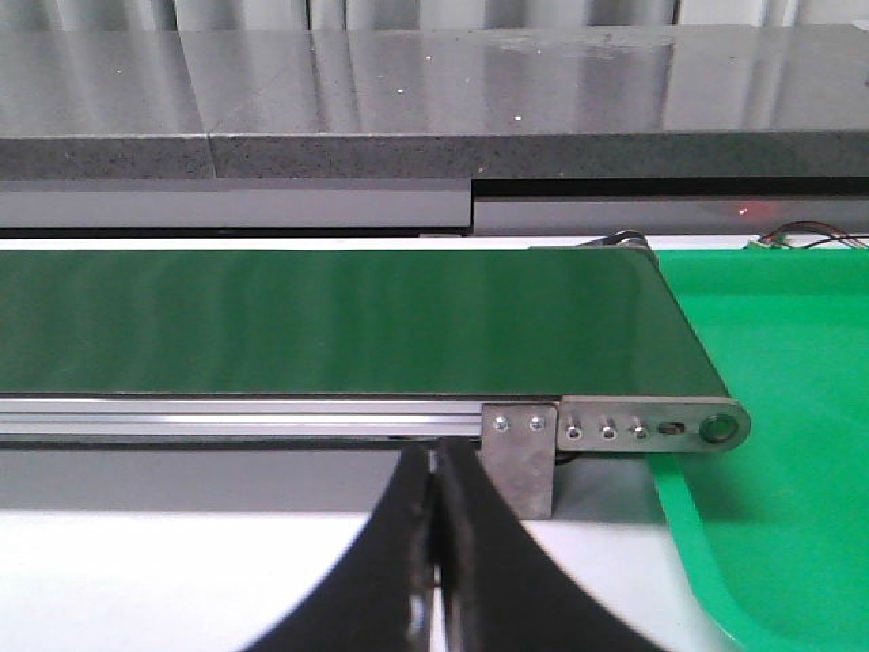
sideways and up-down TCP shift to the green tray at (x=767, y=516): 15.4cm right / 13.1cm down
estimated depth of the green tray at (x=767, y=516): 31.7cm
